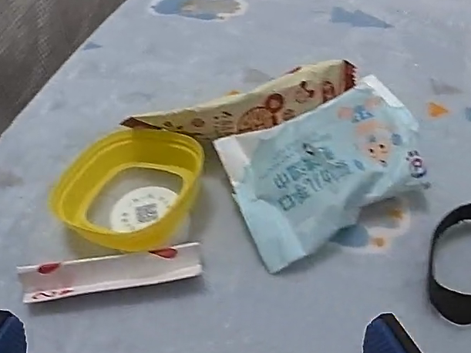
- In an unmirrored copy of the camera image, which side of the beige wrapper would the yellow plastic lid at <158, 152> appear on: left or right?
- left
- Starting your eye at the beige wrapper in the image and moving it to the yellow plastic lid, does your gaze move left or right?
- left
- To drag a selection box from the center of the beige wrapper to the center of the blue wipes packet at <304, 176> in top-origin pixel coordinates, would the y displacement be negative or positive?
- positive
